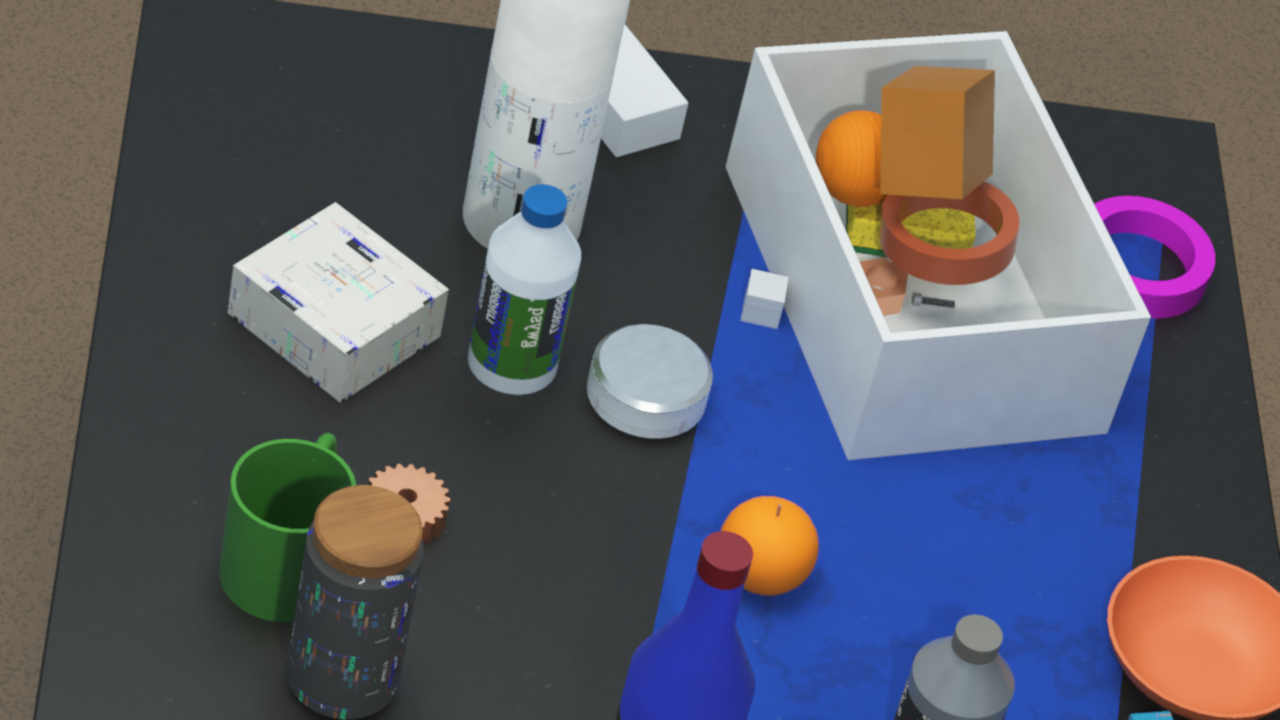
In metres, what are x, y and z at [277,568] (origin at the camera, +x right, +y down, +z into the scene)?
(-0.233, 0.134, 2.399)

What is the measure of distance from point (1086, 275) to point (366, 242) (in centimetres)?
51.6

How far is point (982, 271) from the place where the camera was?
8.787ft

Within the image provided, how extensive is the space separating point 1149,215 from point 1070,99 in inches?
45.03

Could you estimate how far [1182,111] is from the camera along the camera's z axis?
13.031 feet

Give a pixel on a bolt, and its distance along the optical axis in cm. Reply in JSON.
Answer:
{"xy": [931, 301], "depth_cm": 273.7}

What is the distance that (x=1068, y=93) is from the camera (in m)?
3.961

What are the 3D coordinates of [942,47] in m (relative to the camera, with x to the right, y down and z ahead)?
(0.225, -0.232, 2.775)

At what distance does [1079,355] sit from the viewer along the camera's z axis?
8.561ft

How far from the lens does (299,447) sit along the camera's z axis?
243.1cm

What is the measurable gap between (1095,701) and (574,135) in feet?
1.764

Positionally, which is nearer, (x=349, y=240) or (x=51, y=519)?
(x=349, y=240)

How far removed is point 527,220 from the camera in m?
2.524

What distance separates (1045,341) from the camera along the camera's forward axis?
8.489 feet

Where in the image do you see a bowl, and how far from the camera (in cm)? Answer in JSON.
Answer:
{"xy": [1199, 637], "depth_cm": 255.6}

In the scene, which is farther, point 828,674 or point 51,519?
point 51,519

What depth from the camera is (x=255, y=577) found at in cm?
241.1

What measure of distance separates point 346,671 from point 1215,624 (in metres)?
0.618
